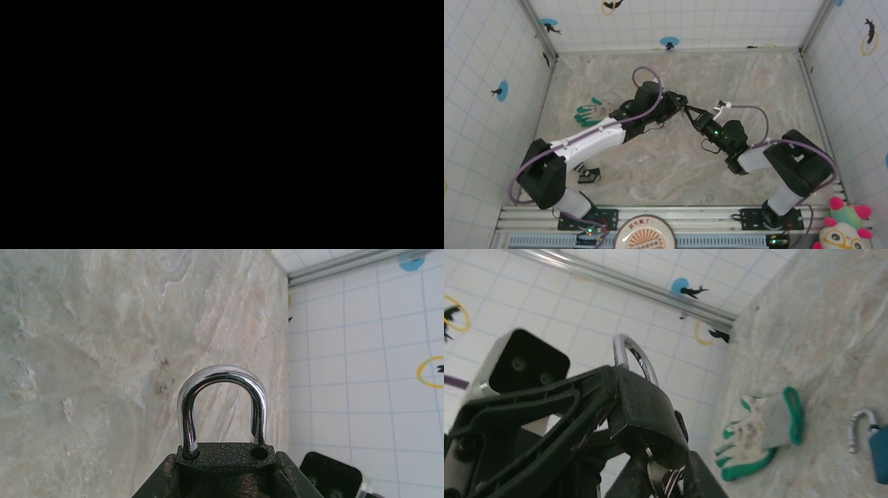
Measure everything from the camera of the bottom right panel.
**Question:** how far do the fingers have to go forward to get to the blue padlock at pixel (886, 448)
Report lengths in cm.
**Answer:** 10.2cm

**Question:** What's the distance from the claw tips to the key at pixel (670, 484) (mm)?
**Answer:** 7mm

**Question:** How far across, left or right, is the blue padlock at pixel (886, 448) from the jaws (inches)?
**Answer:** Right: 6.3in

